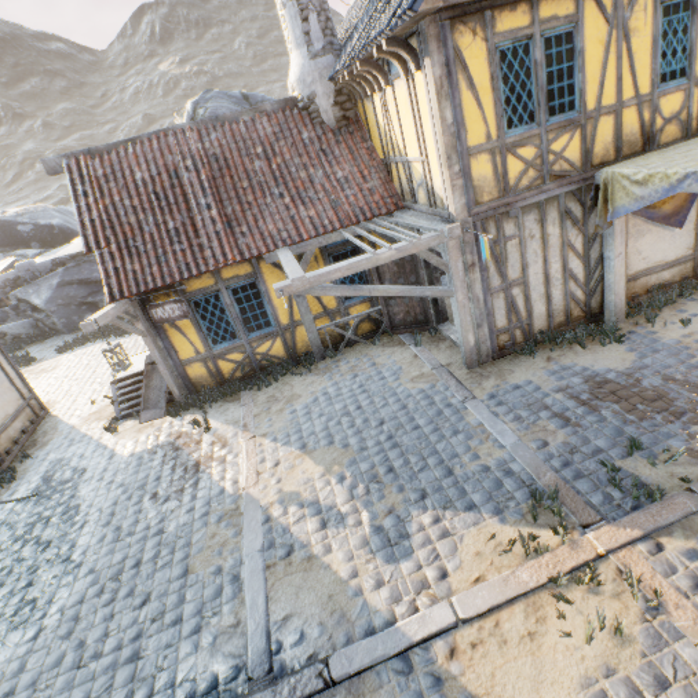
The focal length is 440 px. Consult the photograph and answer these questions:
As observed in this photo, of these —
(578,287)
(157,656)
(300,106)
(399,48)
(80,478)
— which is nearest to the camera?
(157,656)

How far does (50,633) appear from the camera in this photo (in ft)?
19.8

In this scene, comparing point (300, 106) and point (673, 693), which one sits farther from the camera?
point (300, 106)

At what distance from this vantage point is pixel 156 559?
6.67 metres

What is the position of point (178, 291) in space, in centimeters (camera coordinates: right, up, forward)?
(-371, 126, 989)

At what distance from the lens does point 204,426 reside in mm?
9765

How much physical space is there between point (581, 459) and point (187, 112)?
1797cm

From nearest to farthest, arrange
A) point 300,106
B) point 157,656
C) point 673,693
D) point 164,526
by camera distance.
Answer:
1. point 673,693
2. point 157,656
3. point 164,526
4. point 300,106

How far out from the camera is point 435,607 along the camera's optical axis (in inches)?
186

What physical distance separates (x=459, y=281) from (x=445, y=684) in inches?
236

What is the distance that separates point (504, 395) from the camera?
25.4ft

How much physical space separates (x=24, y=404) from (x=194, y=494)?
7292mm

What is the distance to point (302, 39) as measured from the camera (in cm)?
1012

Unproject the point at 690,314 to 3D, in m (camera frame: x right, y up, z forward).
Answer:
(6.74, 0.68, 8.31)

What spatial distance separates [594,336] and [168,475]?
28.2 feet

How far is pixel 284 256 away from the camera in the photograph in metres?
8.77

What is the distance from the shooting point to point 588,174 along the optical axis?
7706 mm

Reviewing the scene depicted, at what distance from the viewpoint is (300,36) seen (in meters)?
10.1

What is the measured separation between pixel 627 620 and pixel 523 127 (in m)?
7.02

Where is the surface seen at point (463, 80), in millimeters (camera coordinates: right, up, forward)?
(1775, 4128, 6707)

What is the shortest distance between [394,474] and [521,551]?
222 cm

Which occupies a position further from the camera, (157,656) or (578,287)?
(578,287)

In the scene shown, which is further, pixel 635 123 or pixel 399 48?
pixel 635 123
